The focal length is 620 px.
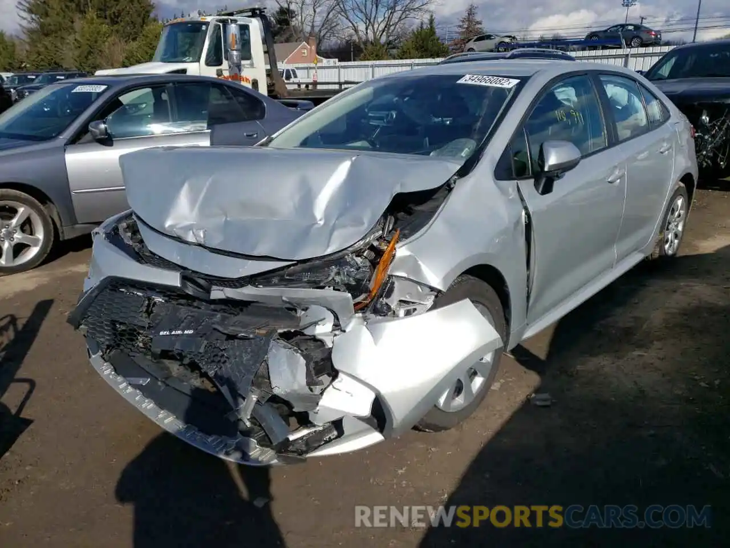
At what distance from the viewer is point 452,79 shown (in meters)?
3.72

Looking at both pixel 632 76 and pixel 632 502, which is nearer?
pixel 632 502

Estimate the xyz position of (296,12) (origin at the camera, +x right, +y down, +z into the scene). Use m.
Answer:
(-6.08, -23.12, 54.66)

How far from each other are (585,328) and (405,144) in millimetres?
1806

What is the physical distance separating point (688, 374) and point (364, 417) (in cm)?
216

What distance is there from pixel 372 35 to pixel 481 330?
58.1m

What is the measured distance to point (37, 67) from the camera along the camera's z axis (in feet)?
138

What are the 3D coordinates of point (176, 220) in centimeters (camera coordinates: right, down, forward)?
(-83, -24, 273)

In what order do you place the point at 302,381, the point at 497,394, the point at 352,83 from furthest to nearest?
the point at 352,83, the point at 497,394, the point at 302,381

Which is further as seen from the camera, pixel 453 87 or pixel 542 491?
pixel 453 87

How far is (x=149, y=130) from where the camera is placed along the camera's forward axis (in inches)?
241

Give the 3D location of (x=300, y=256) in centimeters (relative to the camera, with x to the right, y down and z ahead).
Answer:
(-25, -7, 244)

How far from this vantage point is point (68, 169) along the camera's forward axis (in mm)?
5539

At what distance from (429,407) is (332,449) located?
1.40 ft

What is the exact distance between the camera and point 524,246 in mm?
3078

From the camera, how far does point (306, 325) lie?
2377 millimetres

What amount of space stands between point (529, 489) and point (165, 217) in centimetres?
199

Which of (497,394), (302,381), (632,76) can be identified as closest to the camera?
(302,381)

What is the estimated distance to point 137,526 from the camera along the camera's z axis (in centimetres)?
252

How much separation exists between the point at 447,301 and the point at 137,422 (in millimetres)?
1776

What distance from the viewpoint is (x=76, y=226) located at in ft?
18.6

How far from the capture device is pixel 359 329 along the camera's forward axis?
7.76 feet
